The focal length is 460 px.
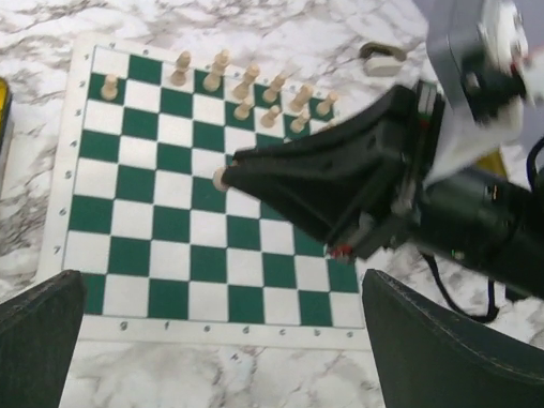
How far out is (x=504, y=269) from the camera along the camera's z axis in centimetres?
25.9

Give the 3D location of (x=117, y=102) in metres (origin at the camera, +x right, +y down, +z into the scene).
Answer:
(-0.162, -0.106, 0.479)

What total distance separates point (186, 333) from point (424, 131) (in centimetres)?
26.9

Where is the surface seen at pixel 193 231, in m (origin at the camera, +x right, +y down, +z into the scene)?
(-0.077, 0.027, 0.448)

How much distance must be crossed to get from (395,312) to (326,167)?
0.15 metres

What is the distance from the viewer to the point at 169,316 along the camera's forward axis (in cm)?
40.1

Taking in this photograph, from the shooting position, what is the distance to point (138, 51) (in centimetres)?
52.1

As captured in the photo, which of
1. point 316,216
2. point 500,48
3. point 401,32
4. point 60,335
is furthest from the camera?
point 401,32

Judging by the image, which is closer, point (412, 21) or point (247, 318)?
point (247, 318)

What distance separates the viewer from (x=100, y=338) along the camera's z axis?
1.211 feet

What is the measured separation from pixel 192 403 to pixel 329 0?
605 mm

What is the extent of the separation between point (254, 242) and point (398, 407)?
1.178 ft

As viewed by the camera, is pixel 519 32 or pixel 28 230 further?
pixel 28 230

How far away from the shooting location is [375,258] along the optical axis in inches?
20.74

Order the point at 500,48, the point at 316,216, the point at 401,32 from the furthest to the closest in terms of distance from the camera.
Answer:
the point at 401,32 > the point at 316,216 > the point at 500,48

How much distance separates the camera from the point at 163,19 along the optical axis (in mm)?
561

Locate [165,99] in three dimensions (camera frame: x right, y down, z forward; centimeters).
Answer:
(-11.7, -11.5, 50.6)

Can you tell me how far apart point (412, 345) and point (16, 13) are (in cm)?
53.5

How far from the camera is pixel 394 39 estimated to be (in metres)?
0.74

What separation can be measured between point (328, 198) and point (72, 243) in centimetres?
24.2

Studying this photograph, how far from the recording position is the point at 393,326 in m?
0.12

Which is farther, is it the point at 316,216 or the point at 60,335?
the point at 316,216

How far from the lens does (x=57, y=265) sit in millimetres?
380
